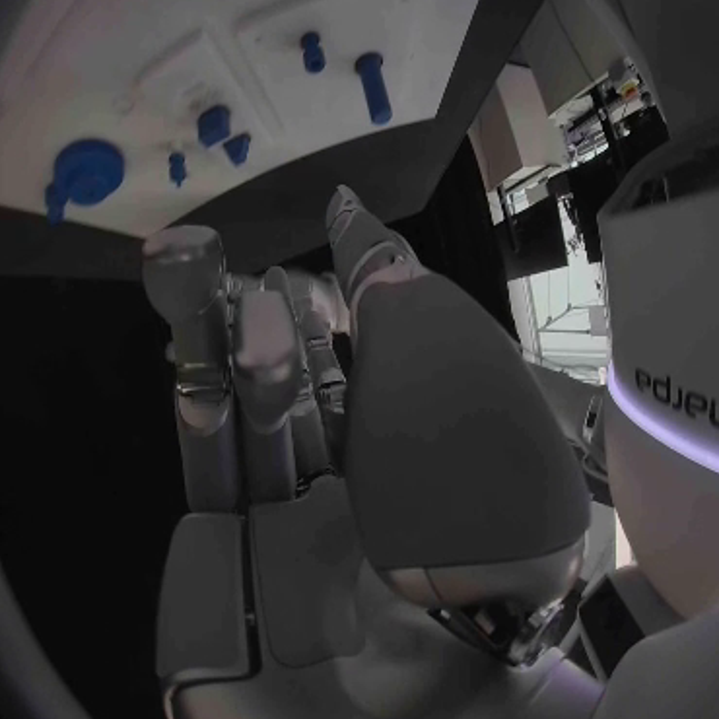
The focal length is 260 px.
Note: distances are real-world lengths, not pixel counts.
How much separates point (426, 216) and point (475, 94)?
1.137 metres

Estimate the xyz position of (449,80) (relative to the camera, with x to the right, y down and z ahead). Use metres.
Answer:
(0.084, -0.214, 0.182)

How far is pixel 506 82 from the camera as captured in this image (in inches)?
35.20

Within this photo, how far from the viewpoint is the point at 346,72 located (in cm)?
14.7

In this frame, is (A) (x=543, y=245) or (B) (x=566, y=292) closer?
(A) (x=543, y=245)

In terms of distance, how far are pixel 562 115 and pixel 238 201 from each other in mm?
1142

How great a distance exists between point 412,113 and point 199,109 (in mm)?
211

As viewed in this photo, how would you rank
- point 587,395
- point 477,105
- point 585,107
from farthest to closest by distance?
1. point 585,107
2. point 587,395
3. point 477,105

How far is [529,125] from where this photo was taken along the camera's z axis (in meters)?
0.961

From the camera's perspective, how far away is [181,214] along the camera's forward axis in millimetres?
258

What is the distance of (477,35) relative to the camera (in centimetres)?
12.9

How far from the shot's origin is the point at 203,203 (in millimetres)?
258

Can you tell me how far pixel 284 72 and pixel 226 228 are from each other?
26.4 cm

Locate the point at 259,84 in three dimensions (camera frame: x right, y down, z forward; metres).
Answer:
(-0.075, -0.151, 0.135)

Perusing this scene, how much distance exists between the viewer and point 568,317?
2.764 m

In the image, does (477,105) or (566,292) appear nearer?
(477,105)

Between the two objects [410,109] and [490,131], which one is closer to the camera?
[410,109]

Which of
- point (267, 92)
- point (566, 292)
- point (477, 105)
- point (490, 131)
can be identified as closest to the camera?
point (267, 92)

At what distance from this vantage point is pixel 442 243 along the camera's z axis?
1306 millimetres

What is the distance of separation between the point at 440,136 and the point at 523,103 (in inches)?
50.87

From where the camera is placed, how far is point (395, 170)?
358mm

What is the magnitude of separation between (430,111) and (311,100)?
0.468ft

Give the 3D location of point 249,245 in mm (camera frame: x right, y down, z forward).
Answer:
(-213, -169, 457)
